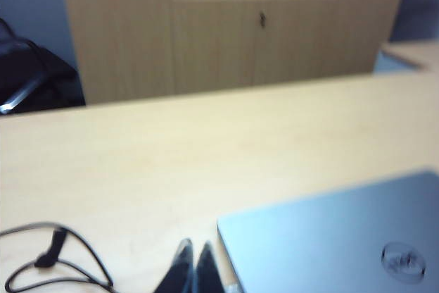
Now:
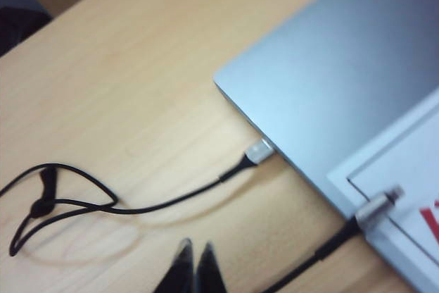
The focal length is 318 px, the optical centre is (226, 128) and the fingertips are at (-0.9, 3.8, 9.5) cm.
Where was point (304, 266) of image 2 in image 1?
out of view
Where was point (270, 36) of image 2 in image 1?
[270, 207]
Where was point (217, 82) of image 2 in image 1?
[218, 224]
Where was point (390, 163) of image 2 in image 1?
out of view
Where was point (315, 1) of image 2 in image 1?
[314, 197]
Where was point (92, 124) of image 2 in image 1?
[107, 208]
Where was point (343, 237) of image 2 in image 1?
out of view
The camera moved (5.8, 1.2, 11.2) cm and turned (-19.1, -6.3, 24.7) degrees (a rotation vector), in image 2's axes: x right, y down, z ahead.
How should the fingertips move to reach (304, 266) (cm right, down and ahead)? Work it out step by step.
Match in image 1: out of view, so can't triangulate
Estimated depth ~ 16.3 cm
Right of the camera = (x - centre x) * depth / focal length = (304 - 226) * 16.3 / 318 = 4.0 cm
Down from the camera = (y - centre y) * depth / focal length = (266 - 128) * 16.3 / 318 = 7.1 cm
From the fingertips = (right, down, depth) - fingertips = (4.0, 7.1, 16.3) - (-0.9, 3.8, 9.5) = (4.9, 3.3, 6.8) cm
Is that point where the fingertips would close? no
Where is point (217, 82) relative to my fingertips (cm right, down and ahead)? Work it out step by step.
Match in image 1: (218, 224)
Lens distortion: small
With the camera's turn undone = (218, 224) rotated by (19.1, 6.3, -24.7) degrees = (269, 106)
Shift in x = 269 - 217 = 52 px
Pixels from centre = 269 - 226 = 43 px
Depth = (focal length * move right - pixels from centre * move ahead) / shift = (318 * 5.8 - 43 * 11.2) / 52 = (1844.4 - 481.6) / 52 = 1362.8 / 52 = 26.2 cm
Right of the camera = (x - centre x) * depth / focal length = (217 - 226) * 26.2 / 318 = -0.7 cm
Down from the camera = (y - centre y) * depth / focal length = (82 - 128) * 26.2 / 318 = -3.8 cm
From the fingertips = (right, down, depth) - fingertips = (-0.7, -3.8, 26.2) - (-0.9, 3.8, 9.5) = (0.2, -7.6, 16.7) cm
Is that point where the fingertips would close? no
